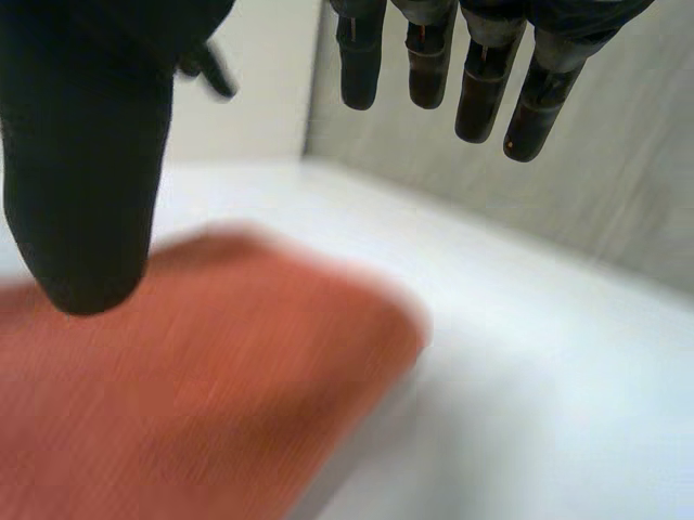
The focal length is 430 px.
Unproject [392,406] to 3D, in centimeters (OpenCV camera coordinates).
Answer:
(3.0, 9.3, 26.3)

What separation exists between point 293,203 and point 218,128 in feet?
0.754

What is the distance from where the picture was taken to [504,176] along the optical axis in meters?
0.611

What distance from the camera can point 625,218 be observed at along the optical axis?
51.8 centimetres

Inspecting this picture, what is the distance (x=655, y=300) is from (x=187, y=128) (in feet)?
2.285

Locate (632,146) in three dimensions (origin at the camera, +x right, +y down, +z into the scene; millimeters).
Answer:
(343, -130, 501)

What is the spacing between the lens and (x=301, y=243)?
0.490m

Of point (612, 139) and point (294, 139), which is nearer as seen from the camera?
point (612, 139)

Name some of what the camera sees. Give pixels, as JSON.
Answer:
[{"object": "towel", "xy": [185, 402]}]

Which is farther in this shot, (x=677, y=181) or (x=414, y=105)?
(x=414, y=105)

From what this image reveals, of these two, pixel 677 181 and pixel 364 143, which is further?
pixel 364 143

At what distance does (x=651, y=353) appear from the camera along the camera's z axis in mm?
391

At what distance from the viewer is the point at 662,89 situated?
474mm

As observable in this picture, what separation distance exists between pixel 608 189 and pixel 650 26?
18.2 centimetres

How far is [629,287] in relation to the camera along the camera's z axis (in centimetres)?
51.4

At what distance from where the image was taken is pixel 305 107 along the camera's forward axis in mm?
835

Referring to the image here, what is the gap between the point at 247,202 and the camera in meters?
0.579

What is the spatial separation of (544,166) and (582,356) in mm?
302
